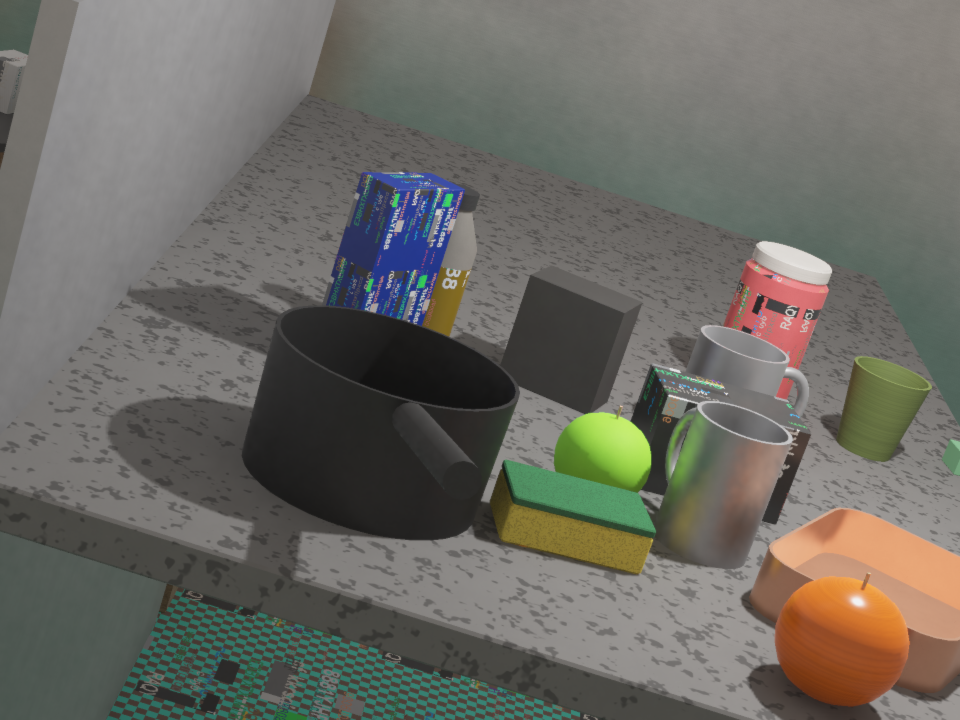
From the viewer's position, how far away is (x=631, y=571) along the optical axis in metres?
1.32

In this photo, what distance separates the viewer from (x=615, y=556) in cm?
131.7

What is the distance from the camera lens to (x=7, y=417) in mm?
1221

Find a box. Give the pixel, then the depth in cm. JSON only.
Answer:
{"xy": [394, 244], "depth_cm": 148.5}

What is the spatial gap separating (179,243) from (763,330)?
20.83 inches

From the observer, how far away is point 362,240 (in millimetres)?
1480

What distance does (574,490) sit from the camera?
4.395 feet

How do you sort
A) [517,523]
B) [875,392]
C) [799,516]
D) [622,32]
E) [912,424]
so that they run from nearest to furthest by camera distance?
[517,523] → [799,516] → [875,392] → [912,424] → [622,32]

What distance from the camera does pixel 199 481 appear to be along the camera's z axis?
4.080ft

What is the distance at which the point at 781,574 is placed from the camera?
4.317 ft

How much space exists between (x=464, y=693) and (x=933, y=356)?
5.012 ft

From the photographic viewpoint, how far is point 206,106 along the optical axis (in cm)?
165.3

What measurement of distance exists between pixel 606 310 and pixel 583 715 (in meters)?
1.43

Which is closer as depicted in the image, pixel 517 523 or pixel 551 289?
pixel 517 523

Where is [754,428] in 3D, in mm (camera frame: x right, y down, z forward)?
(201, 50, 1419)

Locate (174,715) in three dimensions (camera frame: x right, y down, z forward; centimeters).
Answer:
(-40.0, 46.6, 254.6)

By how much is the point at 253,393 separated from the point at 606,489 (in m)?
0.27

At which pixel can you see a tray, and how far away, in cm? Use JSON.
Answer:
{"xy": [893, 571], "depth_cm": 147.0}

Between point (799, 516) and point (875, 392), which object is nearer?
point (799, 516)
